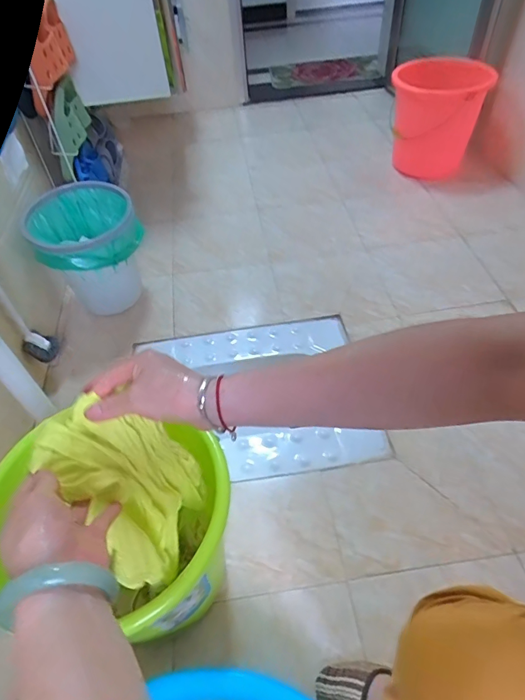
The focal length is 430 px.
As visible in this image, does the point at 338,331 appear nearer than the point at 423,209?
Yes

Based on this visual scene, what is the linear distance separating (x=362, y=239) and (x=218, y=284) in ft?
1.55

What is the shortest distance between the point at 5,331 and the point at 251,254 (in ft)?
2.29

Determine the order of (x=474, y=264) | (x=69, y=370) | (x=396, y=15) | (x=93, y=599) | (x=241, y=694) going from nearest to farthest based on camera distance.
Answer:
(x=93, y=599) → (x=241, y=694) → (x=69, y=370) → (x=474, y=264) → (x=396, y=15)

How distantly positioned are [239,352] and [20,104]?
0.84 metres

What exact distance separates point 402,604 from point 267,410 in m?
0.56

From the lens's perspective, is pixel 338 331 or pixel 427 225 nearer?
pixel 338 331

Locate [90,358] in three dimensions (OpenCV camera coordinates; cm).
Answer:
(-43.5, 2.3, 107.9)

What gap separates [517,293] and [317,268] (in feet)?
1.88

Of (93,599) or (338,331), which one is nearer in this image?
(93,599)

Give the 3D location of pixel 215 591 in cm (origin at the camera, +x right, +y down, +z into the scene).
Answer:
(-8.1, 41.4, 72.8)

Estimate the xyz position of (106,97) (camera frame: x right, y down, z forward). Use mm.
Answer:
(-541, -877, 1490)

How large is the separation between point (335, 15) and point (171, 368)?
2.74 meters

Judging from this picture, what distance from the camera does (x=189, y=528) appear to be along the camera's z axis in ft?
2.42

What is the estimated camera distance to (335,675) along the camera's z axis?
2.038 ft

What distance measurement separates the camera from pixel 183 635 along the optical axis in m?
0.70

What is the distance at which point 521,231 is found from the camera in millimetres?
1320

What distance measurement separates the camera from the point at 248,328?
1144 millimetres

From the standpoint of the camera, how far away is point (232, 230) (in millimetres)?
1405

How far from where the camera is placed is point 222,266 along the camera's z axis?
129.9 cm

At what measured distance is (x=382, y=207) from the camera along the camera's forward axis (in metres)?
1.37

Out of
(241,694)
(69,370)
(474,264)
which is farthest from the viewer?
(474,264)

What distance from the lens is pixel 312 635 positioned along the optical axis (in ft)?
2.24
